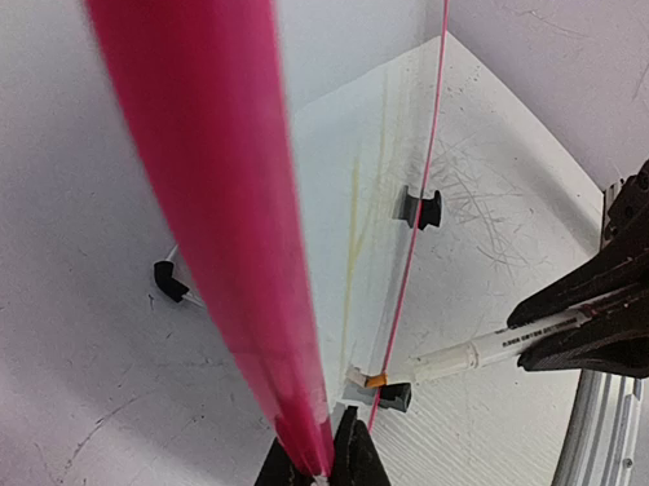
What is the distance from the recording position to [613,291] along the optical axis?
0.129 metres

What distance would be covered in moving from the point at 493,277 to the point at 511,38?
426 millimetres

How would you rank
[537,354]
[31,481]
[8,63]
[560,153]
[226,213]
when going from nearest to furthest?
[226,213], [537,354], [31,481], [8,63], [560,153]

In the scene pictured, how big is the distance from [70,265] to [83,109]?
122 millimetres

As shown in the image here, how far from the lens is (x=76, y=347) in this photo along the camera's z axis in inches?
8.26

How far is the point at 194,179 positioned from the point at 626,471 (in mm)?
498

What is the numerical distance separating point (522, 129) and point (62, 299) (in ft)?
1.925

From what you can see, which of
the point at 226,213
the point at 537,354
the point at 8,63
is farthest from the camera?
the point at 8,63

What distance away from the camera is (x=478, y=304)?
364mm

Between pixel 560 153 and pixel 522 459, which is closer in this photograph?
pixel 522 459

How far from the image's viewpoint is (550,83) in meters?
0.599

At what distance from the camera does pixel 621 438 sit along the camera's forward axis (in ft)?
1.162

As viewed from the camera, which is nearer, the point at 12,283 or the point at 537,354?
the point at 537,354

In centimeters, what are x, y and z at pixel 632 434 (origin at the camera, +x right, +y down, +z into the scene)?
(33.0, 21.4, 36.5)

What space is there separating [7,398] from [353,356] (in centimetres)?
21.2

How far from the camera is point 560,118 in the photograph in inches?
24.42

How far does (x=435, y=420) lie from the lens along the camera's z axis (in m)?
0.290

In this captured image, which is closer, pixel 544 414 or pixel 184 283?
pixel 184 283

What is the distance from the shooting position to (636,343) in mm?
143

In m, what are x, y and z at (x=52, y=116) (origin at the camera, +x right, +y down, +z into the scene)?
(-0.191, -0.085, 0.259)

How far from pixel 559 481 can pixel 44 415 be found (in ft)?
1.270

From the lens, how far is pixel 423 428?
28.4 cm

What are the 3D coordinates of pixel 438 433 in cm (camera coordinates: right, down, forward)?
(8.1, 13.7, 28.7)
